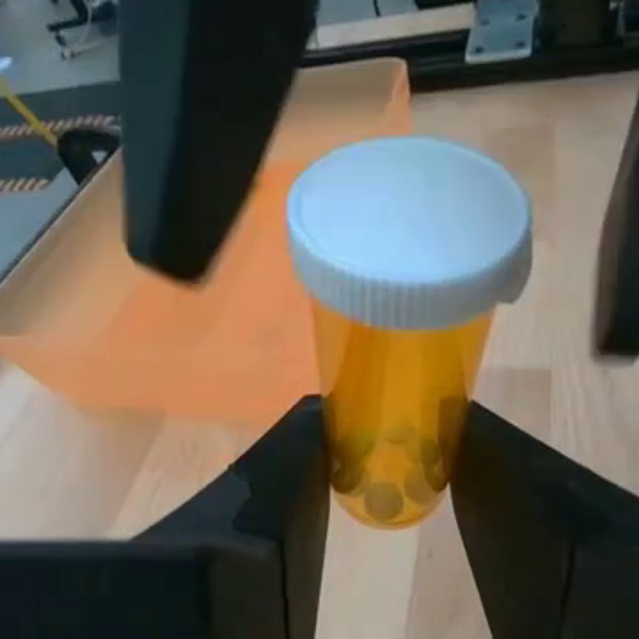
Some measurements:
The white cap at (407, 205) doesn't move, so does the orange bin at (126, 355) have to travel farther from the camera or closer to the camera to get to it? Closer
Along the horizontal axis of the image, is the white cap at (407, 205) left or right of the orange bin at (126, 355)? Right
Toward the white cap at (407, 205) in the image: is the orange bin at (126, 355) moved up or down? Up
